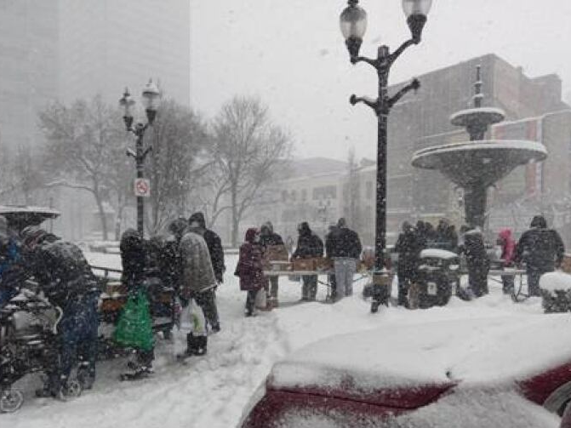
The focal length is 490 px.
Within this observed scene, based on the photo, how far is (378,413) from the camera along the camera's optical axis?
1795 mm

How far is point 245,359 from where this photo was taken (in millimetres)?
6611

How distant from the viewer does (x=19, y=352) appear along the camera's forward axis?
5.33m

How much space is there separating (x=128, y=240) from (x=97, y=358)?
65.3 inches

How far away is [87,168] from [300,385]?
41079 mm

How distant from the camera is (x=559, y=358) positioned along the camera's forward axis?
171 centimetres

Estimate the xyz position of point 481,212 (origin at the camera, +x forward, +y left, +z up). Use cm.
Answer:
(1251, -504, 4)

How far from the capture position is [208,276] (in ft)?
23.5

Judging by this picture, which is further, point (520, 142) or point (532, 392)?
point (520, 142)

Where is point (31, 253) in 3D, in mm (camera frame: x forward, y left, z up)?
(5521, 2838, -448)

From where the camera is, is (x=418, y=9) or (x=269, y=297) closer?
(x=418, y=9)

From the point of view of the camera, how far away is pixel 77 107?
3932 centimetres

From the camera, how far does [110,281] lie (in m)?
9.84

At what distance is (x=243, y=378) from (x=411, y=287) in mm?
4865

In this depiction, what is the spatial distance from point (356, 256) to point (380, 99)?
12.5 feet

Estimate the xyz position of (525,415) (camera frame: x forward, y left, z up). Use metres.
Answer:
(1.59, -0.79, -0.66)

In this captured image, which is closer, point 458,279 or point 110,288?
point 110,288

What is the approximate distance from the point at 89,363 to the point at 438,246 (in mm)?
8016

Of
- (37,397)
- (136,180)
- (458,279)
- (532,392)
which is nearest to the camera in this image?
(532,392)

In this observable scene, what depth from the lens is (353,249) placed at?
414 inches

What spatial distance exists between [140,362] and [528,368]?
5.40m

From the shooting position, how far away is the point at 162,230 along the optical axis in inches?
793

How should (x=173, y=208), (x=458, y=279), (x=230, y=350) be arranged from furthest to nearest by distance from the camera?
(x=173, y=208)
(x=458, y=279)
(x=230, y=350)
